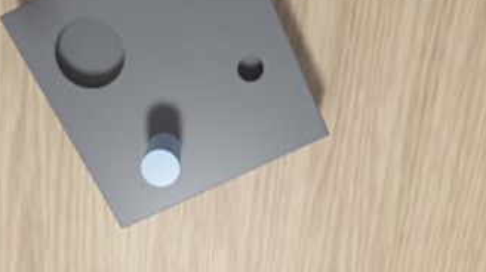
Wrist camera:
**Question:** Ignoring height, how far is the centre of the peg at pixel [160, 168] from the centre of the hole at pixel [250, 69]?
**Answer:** 1.4 in.

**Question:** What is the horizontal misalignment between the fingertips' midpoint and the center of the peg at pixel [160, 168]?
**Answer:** 0.6 in.

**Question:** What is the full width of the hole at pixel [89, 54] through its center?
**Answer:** 0.8 in.

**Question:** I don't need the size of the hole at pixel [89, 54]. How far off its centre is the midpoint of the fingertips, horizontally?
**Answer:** 1.9 in.

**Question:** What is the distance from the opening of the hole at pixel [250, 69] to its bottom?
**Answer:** 0.3 in.

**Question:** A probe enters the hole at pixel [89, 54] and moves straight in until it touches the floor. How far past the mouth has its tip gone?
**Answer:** 0.3 in.

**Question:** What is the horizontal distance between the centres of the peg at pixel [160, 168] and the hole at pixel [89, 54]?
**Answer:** 1.4 in.

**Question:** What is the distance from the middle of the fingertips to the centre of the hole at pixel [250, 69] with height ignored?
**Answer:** 1.2 in.

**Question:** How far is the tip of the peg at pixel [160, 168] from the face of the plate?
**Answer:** 0.7 in.

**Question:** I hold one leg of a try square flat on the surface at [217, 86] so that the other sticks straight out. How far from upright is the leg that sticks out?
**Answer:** 0°.

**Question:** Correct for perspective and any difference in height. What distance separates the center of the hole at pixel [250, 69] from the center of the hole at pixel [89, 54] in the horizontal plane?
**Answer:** 1.9 in.

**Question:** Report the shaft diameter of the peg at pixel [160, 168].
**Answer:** 0.4 in.

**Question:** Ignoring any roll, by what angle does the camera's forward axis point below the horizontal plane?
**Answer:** 75°.

